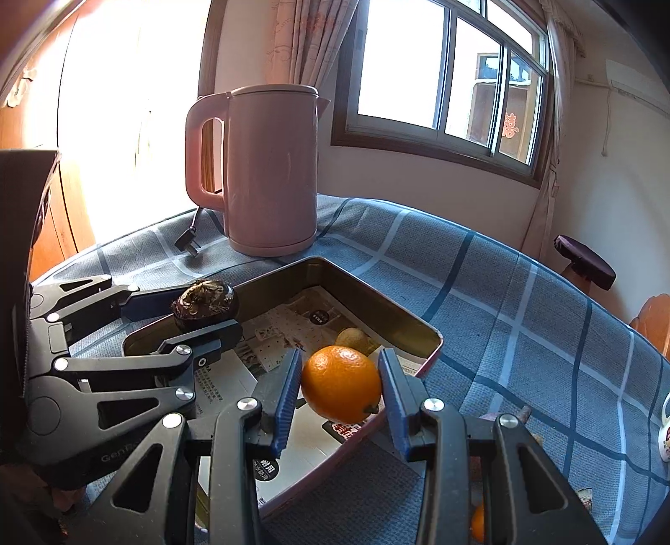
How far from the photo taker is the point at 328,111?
2.812 ft

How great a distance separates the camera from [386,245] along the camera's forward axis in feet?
1.16

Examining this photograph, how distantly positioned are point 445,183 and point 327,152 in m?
0.70

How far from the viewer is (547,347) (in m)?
0.22

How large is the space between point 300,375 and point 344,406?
0.03m

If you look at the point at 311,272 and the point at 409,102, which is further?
the point at 409,102

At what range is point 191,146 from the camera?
257mm

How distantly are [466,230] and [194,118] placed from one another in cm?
40.0

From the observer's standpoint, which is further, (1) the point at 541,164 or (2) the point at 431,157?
(1) the point at 541,164

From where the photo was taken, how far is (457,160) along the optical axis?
1.18 metres

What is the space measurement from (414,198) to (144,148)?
173.3cm

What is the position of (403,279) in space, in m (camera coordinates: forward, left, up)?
(0.317, -0.082, 0.012)

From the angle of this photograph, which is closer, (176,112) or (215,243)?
(215,243)

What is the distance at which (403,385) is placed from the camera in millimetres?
88

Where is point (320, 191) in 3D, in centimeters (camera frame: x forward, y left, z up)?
(105.5, 7.6, 42.0)

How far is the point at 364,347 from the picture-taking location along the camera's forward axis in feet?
0.65

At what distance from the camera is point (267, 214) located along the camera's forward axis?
1.018 ft

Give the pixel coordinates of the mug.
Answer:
(665,428)
